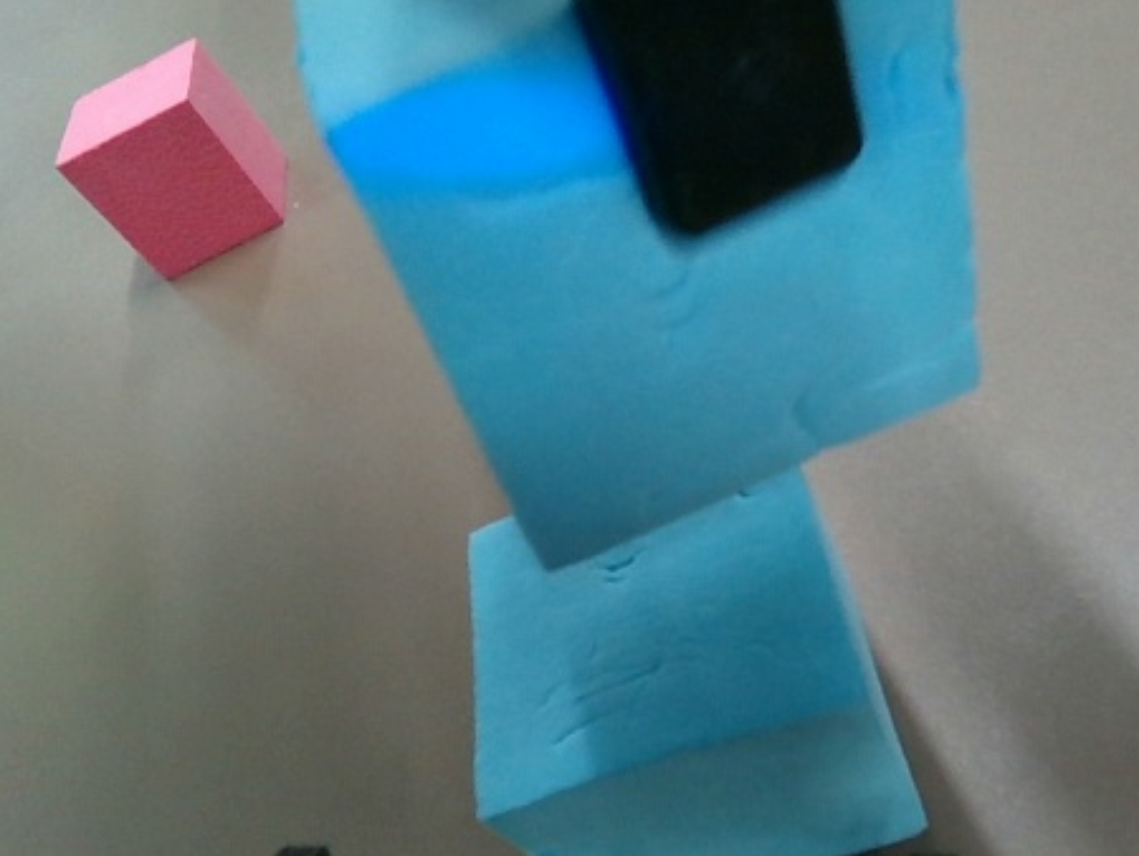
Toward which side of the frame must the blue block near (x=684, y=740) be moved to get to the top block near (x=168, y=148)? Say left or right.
left
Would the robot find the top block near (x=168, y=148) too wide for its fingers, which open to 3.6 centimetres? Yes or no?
yes
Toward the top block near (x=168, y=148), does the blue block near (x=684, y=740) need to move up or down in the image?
up
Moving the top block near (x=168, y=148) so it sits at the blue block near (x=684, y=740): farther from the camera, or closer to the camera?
closer
